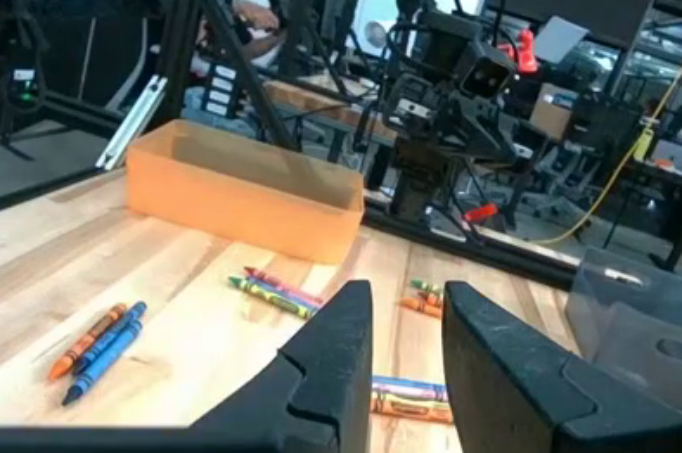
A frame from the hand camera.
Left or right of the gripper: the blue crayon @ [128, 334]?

left

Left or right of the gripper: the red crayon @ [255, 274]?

left

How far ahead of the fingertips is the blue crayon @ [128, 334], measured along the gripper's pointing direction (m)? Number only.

0.235

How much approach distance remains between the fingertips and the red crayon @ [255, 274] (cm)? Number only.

37.8

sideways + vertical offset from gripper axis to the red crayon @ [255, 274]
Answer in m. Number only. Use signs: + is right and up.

[-0.118, -0.175]

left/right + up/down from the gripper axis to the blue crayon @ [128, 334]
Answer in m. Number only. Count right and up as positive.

[-0.176, -0.152]

